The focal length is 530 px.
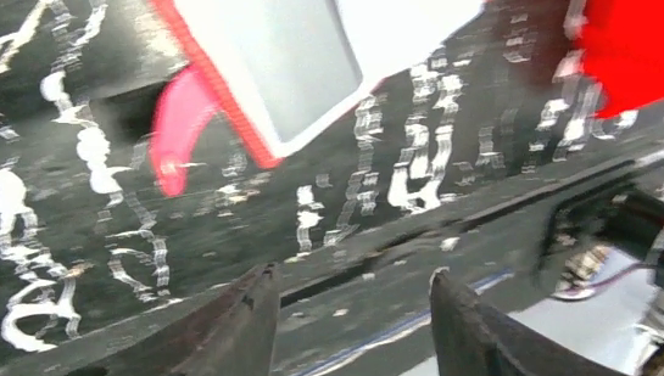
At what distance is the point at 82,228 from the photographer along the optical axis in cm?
22.1

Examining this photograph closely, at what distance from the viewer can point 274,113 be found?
9.29 inches

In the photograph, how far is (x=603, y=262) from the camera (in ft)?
1.81

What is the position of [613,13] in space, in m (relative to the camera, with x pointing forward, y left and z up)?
(0.328, -0.179, 0.110)

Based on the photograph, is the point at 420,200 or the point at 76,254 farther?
the point at 420,200

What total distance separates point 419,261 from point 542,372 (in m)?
0.30

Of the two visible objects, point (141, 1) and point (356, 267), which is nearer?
point (141, 1)

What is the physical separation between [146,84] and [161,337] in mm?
141

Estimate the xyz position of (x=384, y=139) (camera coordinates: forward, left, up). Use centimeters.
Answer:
(29.5, -3.0, 2.7)

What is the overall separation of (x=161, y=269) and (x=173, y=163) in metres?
0.06

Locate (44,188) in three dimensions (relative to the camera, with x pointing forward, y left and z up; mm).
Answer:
(206, 109, 0)

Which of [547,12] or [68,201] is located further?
[547,12]

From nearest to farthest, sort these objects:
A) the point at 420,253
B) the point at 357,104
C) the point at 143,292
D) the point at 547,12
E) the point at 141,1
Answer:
the point at 141,1, the point at 143,292, the point at 357,104, the point at 547,12, the point at 420,253

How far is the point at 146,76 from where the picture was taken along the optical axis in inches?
8.23

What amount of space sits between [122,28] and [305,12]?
0.235 feet

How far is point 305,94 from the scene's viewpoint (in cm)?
24.1

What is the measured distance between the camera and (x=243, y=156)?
0.818 ft

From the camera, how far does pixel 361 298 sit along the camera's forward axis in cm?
35.2

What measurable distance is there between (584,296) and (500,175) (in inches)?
11.07

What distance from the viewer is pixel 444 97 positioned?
30.7 centimetres

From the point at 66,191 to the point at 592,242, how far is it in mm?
466

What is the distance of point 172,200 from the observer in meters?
0.24

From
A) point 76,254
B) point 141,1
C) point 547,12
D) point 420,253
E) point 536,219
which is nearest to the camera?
point 141,1
